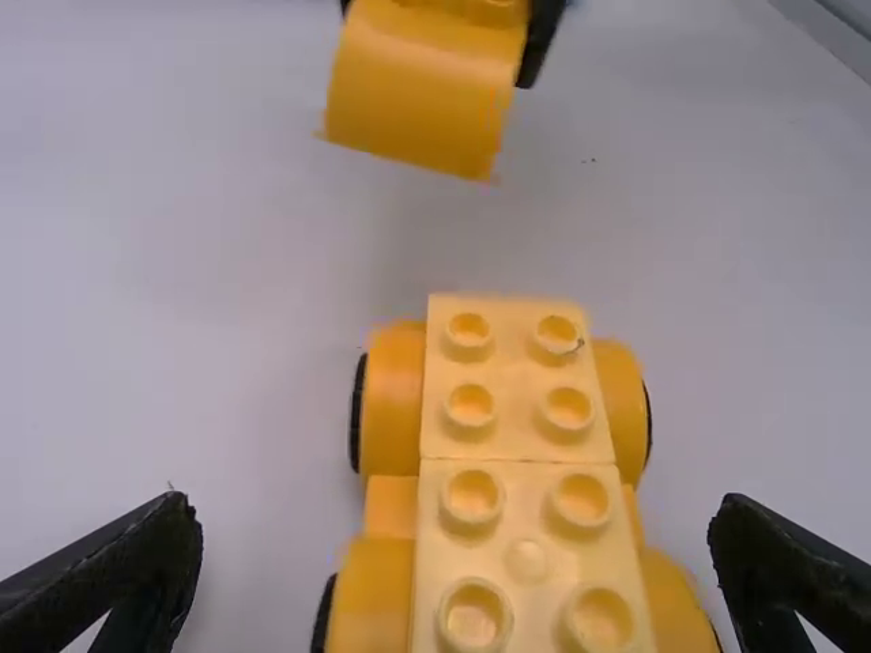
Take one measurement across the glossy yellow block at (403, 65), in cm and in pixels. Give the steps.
Actual size ≈ 3.2 cm
Edge pixels: (337, 50), (511, 92)
Size in the image = √((511 - 337)² + (92 - 50)²) = 179 px
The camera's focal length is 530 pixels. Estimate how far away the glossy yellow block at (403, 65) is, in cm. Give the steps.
Distance from the camera = focal length × actual size / size in the image = 530 × 3.2 / 179 = 9.5 cm
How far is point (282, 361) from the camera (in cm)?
14.4
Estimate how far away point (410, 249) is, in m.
0.179
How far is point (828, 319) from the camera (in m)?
0.168
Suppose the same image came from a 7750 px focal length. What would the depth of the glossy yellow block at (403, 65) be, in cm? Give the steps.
Distance from the camera = focal length × actual size / size in the image = 7750 × 3.2 / 179 = 138.5 cm
